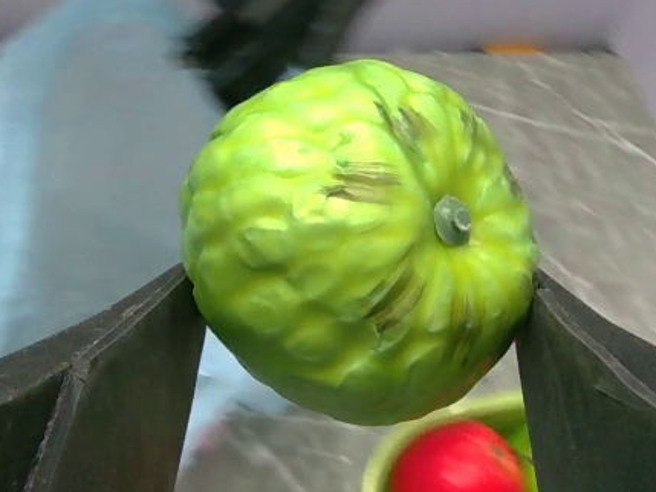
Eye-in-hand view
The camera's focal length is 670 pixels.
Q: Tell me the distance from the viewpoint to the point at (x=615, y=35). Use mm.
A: 752 mm
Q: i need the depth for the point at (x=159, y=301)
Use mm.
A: 124 mm
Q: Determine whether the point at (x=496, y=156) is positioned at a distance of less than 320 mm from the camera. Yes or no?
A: yes
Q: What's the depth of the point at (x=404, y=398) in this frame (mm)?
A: 118 mm
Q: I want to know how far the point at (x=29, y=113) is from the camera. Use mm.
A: 353 mm
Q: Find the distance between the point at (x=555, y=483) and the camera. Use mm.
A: 113 mm
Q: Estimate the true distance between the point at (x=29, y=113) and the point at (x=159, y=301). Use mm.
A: 272 mm
